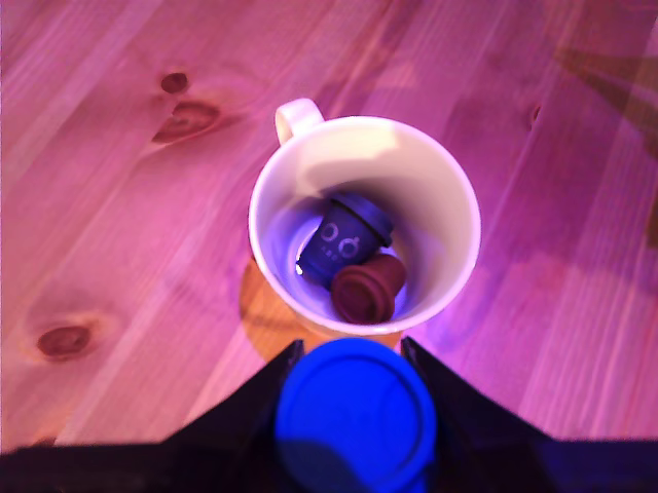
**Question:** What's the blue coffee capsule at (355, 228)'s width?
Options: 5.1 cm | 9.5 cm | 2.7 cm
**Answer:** 2.7 cm

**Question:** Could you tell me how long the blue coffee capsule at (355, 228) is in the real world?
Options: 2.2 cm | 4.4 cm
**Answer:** 4.4 cm

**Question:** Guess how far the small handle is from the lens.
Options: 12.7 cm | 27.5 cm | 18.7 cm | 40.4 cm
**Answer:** 18.7 cm

